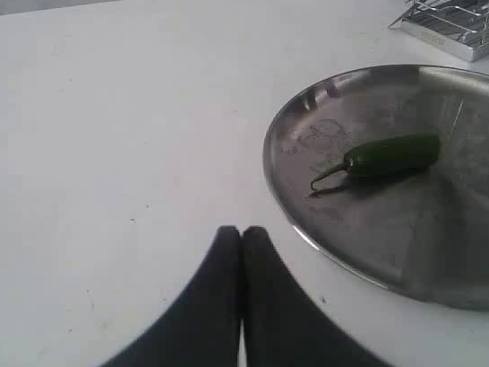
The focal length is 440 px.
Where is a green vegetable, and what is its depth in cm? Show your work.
Location: (415, 151)
Edges: (328, 168), (440, 146)
Size in the image = sqrt((440 - 328)^2 + (168 - 146)^2) = 114 px
Real size: about 8.4 cm
Depth = focal length * real size / size in the image = 440 * 8.4 / 114 = 32.4 cm
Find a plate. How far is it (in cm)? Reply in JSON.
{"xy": [435, 234], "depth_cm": 28.9}
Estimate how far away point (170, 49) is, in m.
0.55
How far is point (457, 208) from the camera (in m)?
0.30
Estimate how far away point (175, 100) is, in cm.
45.3
